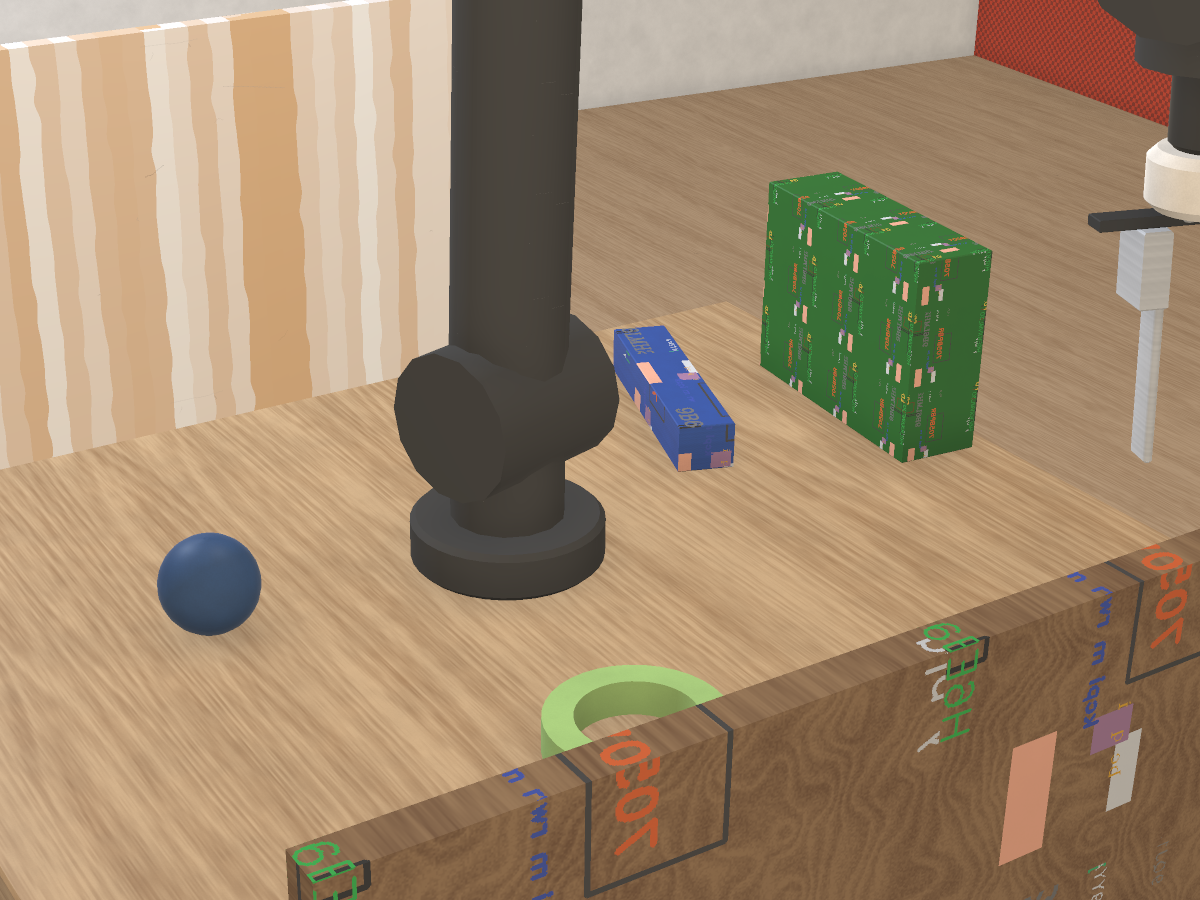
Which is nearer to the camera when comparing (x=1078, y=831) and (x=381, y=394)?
(x=1078, y=831)

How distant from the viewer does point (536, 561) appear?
1356 mm

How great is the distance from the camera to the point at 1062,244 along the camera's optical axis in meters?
4.155

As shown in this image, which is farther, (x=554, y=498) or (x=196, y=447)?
(x=196, y=447)

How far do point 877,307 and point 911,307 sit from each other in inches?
1.80

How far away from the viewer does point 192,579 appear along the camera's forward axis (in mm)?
1283

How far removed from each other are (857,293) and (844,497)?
0.562ft

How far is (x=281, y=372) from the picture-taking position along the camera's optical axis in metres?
2.025

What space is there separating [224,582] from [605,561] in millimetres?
277

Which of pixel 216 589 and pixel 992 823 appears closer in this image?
pixel 992 823

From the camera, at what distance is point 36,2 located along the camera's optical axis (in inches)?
167.21

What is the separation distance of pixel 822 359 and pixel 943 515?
0.685 ft

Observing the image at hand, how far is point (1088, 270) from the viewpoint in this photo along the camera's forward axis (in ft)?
13.189

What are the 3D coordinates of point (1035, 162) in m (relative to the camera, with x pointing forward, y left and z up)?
(4.656, -1.001, 0.661)

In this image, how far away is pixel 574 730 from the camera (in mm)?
1185

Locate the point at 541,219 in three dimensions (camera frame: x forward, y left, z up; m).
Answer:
(1.280, 0.037, 0.146)

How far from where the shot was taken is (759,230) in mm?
4205
